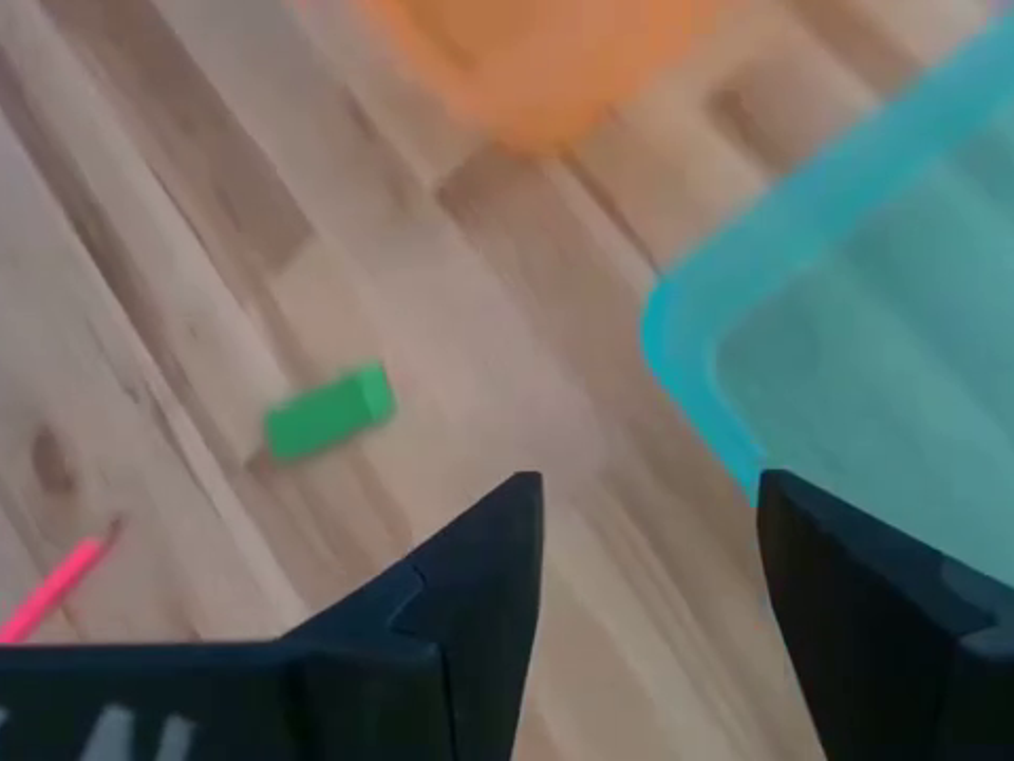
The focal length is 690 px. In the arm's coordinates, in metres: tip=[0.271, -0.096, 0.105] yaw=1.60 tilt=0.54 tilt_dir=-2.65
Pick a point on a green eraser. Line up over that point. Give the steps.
Green eraser: at (343, 409)
Spot straight below the gripper: (724, 480)
Error right in the image ≈ -0.134 m
Error up in the image ≈ 0.025 m
Image right, in the arm's axes = (cos(yaw), sin(yaw)) = (cos(1.60), sin(1.60)) = (-0.029, 1.000)
Image up, in the arm's axes = (-sin(yaw), cos(yaw)) = (-1.000, -0.029)
Move = error right * image right + error up * image up = -0.134 * (-0.029, 1.000) + 0.025 * (-1.000, -0.029) = (-0.021, -0.135) m
Goal = tip + move = (0.271, -0.096) + (-0.021, -0.135) = (0.250, -0.231) m
Distance to move = sqrt((-0.021)^2 + (-0.135)^2) = 0.137 m
Lined up already (within 0.02 m)? 0.137 >= 0.02, so no
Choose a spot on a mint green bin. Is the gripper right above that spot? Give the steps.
Mint green bin: at (953, 337)
Spot straight below the gripper: (724, 480)
Error right in the image ≈ 0.070 m
Error up in the image ≈ 0.044 m
Image right, in the arm's axes = (cos(yaw), sin(yaw)) = (cos(1.60), sin(1.60)) = (-0.029, 1.000)
Image up, in the arm's axes = (-sin(yaw), cos(yaw)) = (-1.000, -0.029)
Move = error right * image right + error up * image up = 0.070 * (-0.029, 1.000) + 0.044 * (-1.000, -0.029) = (-0.046, 0.069) m
Goal = tip + move = (0.271, -0.096) + (-0.046, 0.069) = (0.225, -0.027) m
Distance to move = sqrt((-0.046)^2 + 0.069^2) = 0.083 m
Lined up (within 0.02 m)? 0.083 >= 0.02, so no
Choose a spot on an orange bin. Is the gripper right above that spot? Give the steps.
Orange bin: at (531, 64)
Spot straight below the gripper: (724, 480)
Error right in the image ≈ -0.066 m
Error up in the image ≈ 0.150 m
Image right, in the arm's axes = (cos(yaw), sin(yaw)) = (cos(1.60), sin(1.60)) = (-0.029, 1.000)
Image up, in the arm's axes = (-sin(yaw), cos(yaw)) = (-1.000, -0.029)
Move = error right * image right + error up * image up = -0.066 * (-0.029, 1.000) + 0.150 * (-1.000, -0.029) = (-0.148, -0.070) m
Goal = tip + move = (0.271, -0.096) + (-0.148, -0.070) = (0.123, -0.166) m
Distance to move = sqrt((-0.148)^2 + (-0.070)^2) = 0.164 m
Lined up (within 0.02 m)? 0.164 >= 0.02, so no
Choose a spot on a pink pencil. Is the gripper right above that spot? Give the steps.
Pink pencil: at (85, 557)
Spot straight below the gripper: (724, 480)
Error right in the image ≈ -0.252 m
Error up in the image ≈ -0.033 m
Image right, in the arm's axes = (cos(yaw), sin(yaw)) = (cos(1.60), sin(1.60)) = (-0.029, 1.000)
Image up, in the arm's axes = (-sin(yaw), cos(yaw)) = (-1.000, -0.029)
Move = error right * image right + error up * image up = -0.252 * (-0.029, 1.000) + (-0.033) * (-1.000, -0.029) = (0.040, -0.251) m
Goal = tip + move = (0.271, -0.096) + (0.040, -0.251) = (0.311, -0.347) m
Distance to move = sqrt(0.040^2 + (-0.251)^2) = 0.254 m
Lined up (within 0.02 m)? 0.254 >= 0.02, so no
